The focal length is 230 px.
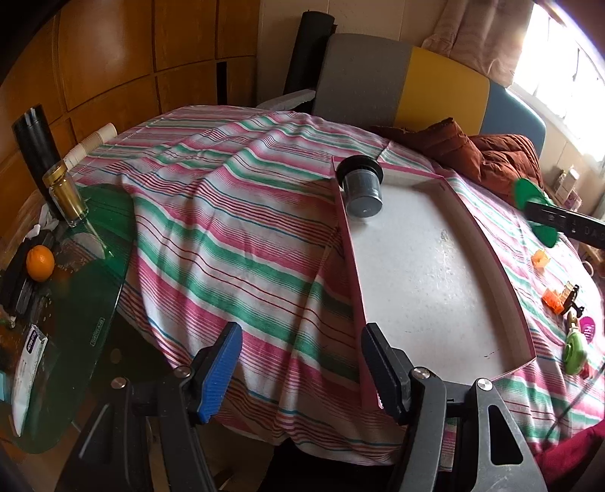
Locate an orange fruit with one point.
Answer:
[40, 262]

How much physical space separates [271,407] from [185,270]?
0.435ft

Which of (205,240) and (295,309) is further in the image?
(205,240)

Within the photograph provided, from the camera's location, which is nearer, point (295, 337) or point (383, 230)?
point (295, 337)

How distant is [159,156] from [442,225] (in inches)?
18.29

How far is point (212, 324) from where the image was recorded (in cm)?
16.5

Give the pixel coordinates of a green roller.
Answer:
(577, 350)

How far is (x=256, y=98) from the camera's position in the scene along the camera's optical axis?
1132 mm

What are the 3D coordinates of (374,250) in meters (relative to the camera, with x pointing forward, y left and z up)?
(0.218, -0.072, 0.014)

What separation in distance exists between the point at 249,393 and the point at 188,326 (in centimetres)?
6.9

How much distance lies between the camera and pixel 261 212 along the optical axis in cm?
24.8

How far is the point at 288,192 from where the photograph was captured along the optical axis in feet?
0.89

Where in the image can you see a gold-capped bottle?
(68, 201)

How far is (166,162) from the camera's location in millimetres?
319

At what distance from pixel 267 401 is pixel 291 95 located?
0.95m

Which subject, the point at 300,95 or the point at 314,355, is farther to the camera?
the point at 300,95

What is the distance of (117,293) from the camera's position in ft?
0.56

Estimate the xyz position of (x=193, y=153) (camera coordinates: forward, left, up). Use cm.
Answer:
(34.1, 18.7, 19.3)

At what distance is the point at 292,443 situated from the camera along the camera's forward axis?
0.15 m

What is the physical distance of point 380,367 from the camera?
0.09m
